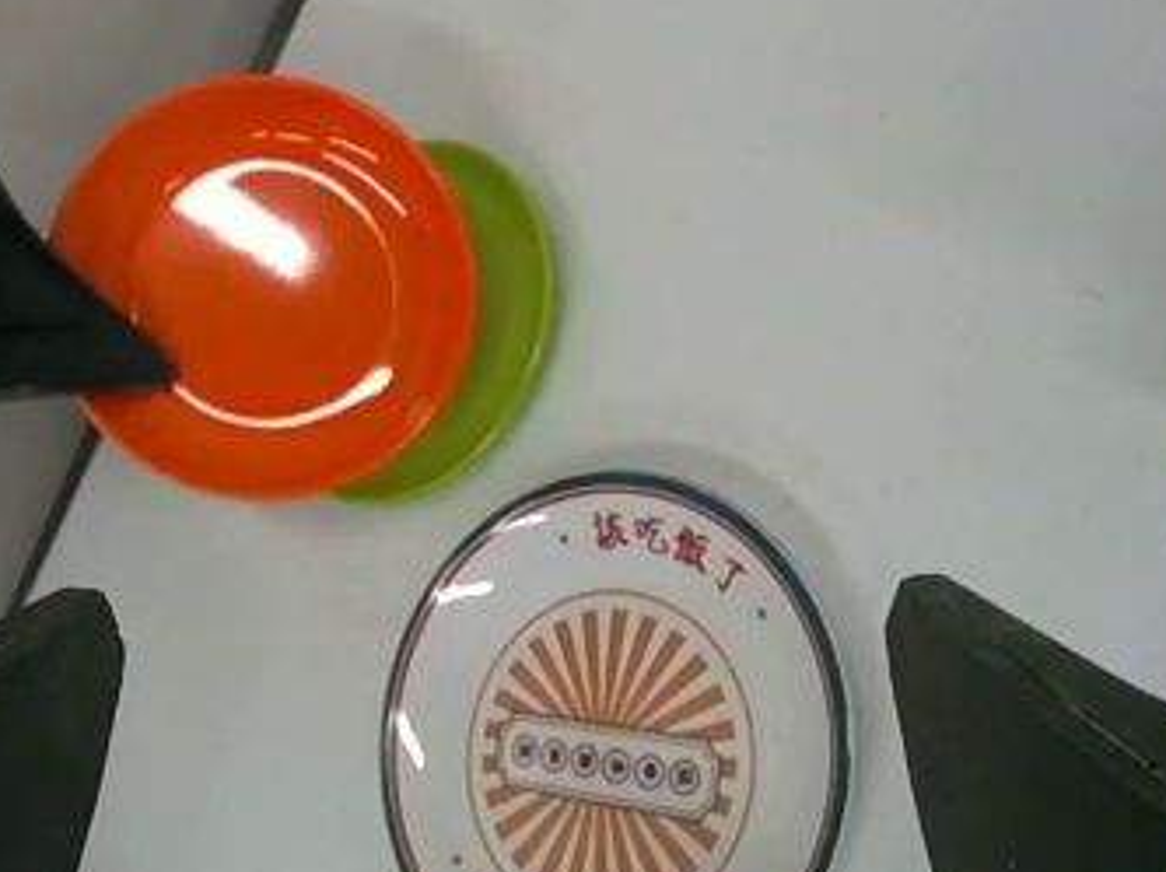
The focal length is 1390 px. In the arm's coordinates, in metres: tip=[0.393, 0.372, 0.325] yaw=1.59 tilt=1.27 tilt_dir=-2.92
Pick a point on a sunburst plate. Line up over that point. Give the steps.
Sunburst plate: at (614, 754)
Where the gripper would land: (1123, 787)
Offset right in the picture ~ -0.156 m
Offset up in the picture ~ 0.020 m
Picture right, in the arm's axes = (cos(yaw), sin(yaw)) = (cos(1.59), sin(1.59)) = (-0.019, 1.000)
Picture up, in the arm's axes = (-sin(yaw), cos(yaw)) = (-1.000, -0.019)
Move = offset right * picture right + offset up * picture up = -0.156 * (-0.019, 1.000) + 0.020 * (-1.000, -0.019) = (-0.017, -0.156) m
Goal = tip + move = (0.393, 0.372) + (-0.017, -0.156) = (0.376, 0.216) m
Length of the move = sqrt((-0.017)**2 + (-0.156)**2) = 0.157 m
Lined up before moving (within 0.02 m)? 0.157 >= 0.02, so no
